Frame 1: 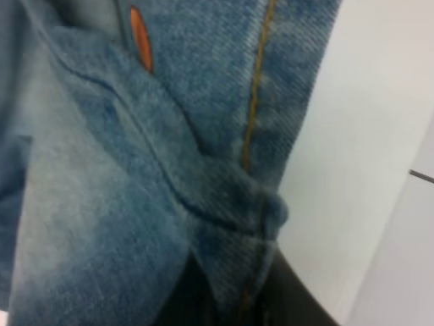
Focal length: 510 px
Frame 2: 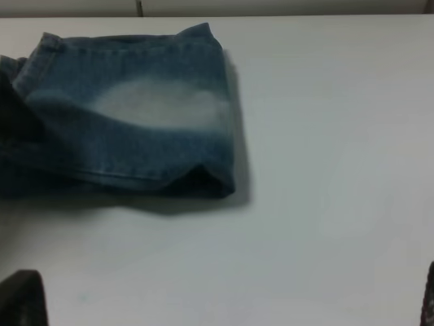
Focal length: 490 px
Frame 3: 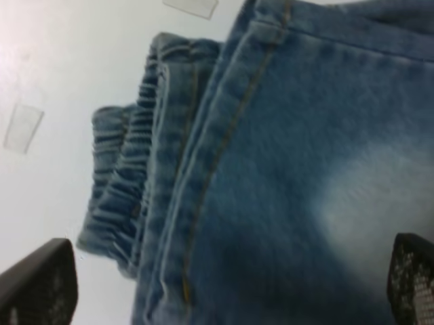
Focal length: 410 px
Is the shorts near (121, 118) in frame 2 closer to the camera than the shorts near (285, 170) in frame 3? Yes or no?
No

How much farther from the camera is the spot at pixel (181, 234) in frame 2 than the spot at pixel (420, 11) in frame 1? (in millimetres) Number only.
61

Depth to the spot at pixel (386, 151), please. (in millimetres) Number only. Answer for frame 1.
411

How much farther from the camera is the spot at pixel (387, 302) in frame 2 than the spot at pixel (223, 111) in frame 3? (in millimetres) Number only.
186

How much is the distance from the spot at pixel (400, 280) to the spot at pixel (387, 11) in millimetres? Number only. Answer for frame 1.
237

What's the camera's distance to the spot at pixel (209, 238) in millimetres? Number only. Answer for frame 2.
442

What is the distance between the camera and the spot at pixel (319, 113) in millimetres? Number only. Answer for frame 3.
231

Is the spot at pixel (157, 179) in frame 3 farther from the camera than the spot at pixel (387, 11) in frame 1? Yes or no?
No

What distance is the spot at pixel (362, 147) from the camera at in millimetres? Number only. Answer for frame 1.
399

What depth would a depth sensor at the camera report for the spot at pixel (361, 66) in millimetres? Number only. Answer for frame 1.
375

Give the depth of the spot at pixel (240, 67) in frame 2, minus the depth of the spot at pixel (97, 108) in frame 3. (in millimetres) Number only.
357

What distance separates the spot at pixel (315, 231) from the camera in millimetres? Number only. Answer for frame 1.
405

